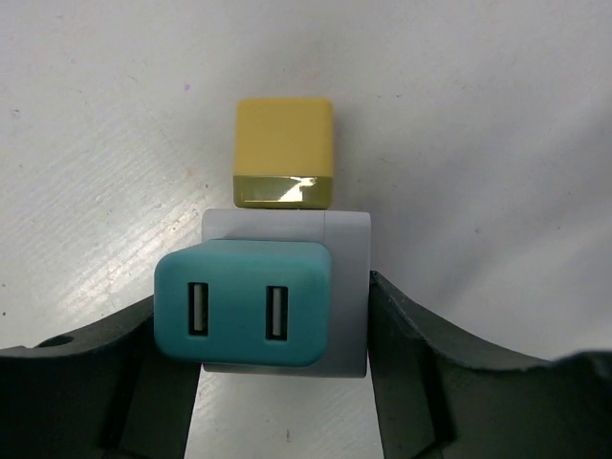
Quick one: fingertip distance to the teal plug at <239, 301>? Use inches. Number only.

2.4

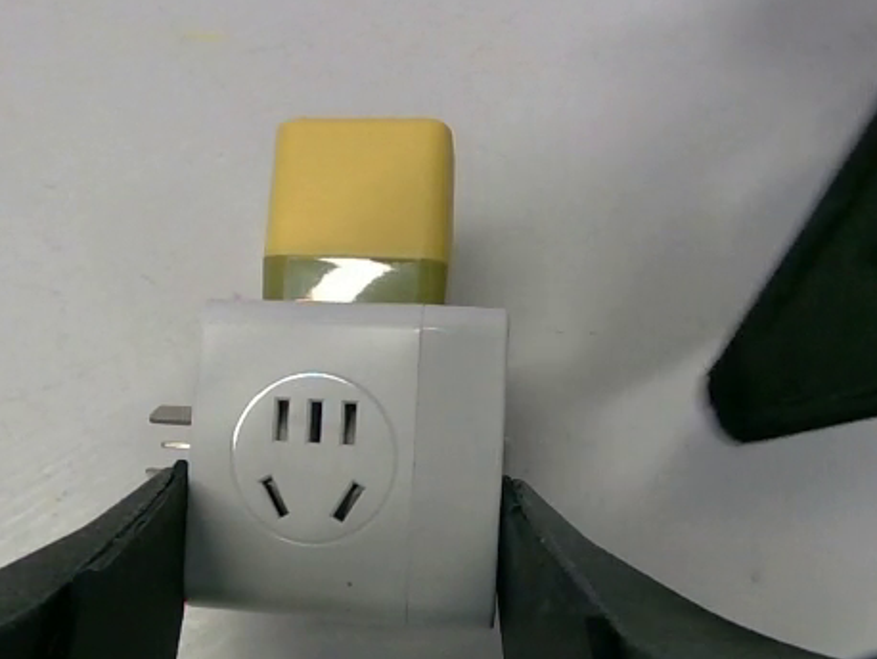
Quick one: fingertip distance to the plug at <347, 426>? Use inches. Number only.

0.7

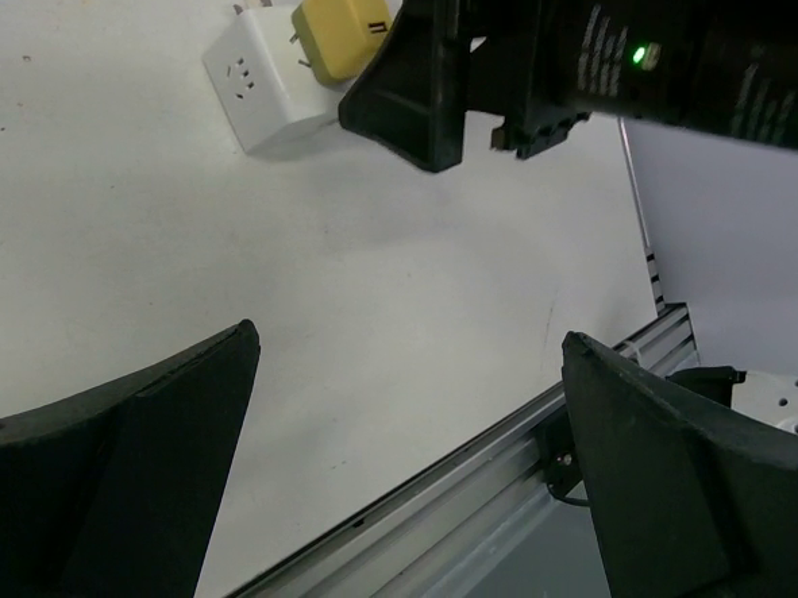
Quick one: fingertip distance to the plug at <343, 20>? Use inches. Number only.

7.0

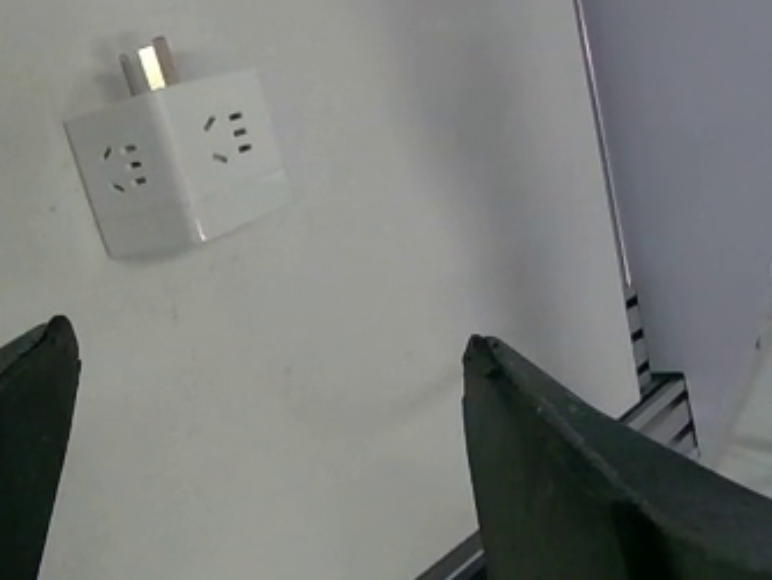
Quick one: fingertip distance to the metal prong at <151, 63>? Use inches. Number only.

9.1

